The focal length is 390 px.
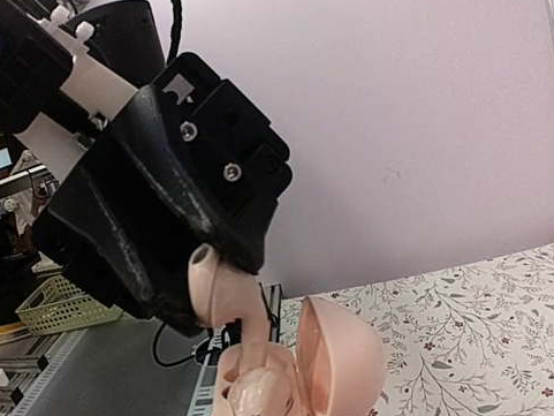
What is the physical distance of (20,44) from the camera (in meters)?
0.10

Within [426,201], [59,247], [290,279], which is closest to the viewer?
[59,247]

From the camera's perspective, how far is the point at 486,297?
0.64 meters

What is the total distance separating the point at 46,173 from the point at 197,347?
568 mm

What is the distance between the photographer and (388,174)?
2.586 ft

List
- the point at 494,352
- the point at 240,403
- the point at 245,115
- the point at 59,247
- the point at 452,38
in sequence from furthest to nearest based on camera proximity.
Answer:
the point at 452,38 → the point at 494,352 → the point at 245,115 → the point at 59,247 → the point at 240,403

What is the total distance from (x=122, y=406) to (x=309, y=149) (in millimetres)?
589

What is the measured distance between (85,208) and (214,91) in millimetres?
70

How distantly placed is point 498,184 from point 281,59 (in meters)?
0.54

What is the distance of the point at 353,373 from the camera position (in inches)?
2.89

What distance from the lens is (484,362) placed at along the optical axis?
49.5 cm

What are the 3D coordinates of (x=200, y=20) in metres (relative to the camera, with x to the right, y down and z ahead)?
(-0.144, -0.371, 0.705)

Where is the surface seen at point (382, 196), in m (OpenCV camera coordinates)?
(0.221, -0.025, 0.802)

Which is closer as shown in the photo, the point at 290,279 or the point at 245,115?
the point at 245,115

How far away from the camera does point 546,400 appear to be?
1.276 ft

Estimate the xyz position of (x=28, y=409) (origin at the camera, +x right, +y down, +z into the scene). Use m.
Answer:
(-0.463, 0.373, 0.562)

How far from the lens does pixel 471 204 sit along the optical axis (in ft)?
2.62

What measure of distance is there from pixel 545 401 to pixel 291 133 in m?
0.64

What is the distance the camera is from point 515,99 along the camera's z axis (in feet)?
2.38

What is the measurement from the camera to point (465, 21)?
2.245ft

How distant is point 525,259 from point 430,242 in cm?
22.3

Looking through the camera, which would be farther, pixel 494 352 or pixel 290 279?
pixel 290 279

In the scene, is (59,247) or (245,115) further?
(245,115)
